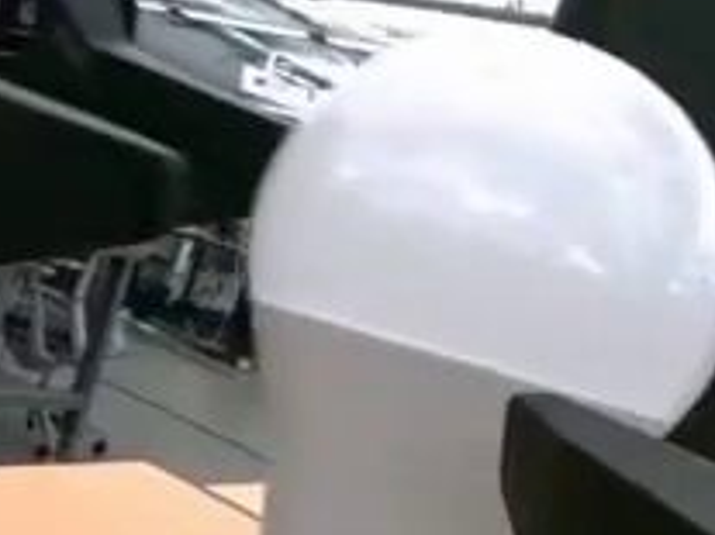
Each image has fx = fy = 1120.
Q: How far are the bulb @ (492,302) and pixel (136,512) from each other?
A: 120.3cm
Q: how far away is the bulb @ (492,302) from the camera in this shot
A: 13.1cm
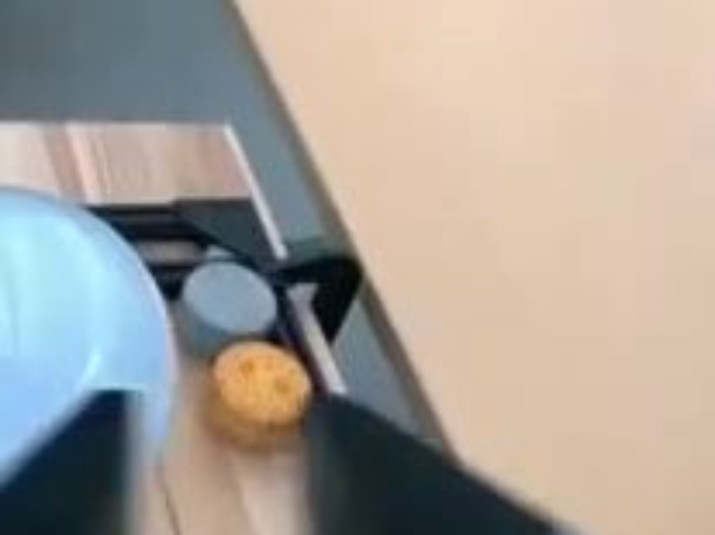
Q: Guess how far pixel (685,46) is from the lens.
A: 121.4cm
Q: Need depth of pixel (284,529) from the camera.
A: 65.7cm
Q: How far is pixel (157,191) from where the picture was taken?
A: 81.8cm
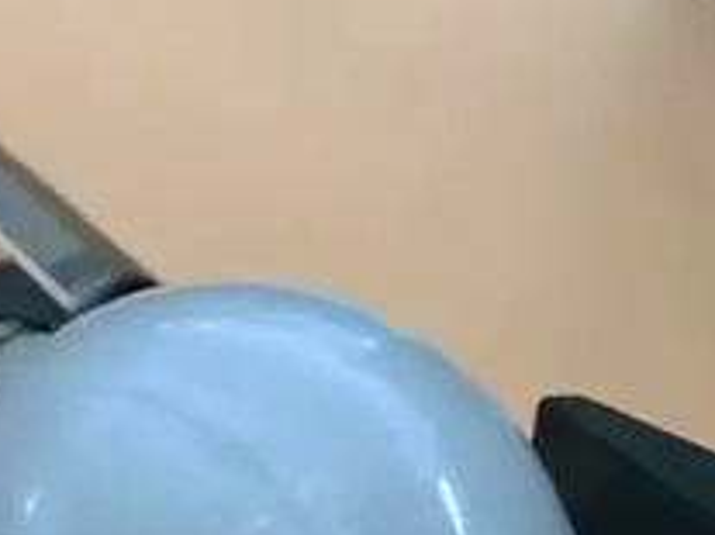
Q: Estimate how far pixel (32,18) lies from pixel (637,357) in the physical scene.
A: 54.3cm
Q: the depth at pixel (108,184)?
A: 75.4cm
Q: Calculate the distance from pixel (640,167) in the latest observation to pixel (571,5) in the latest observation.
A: 24.5cm
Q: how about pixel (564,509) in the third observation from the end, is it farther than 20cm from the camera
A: nope
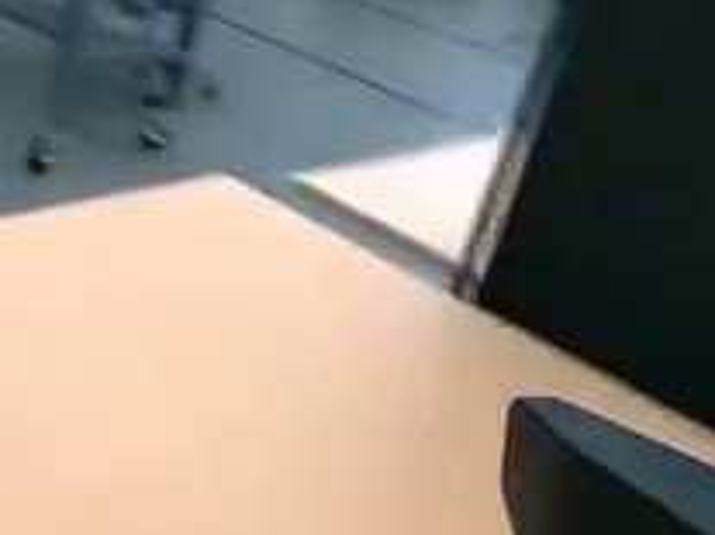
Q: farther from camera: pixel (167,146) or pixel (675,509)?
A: pixel (167,146)
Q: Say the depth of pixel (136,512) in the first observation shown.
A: 127.1cm
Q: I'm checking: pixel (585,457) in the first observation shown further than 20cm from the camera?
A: nope
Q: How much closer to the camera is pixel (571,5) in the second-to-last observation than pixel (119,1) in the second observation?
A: 143.3cm
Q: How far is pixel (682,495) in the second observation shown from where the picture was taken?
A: 76.6cm
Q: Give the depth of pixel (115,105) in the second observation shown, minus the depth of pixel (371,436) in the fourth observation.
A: 122.0cm
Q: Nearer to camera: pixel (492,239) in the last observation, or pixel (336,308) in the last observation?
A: pixel (336,308) in the last observation
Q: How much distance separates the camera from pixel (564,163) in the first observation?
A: 13.9cm
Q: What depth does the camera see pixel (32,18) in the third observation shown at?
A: 90.8cm
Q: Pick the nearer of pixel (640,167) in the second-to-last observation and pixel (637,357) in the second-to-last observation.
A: pixel (637,357) in the second-to-last observation
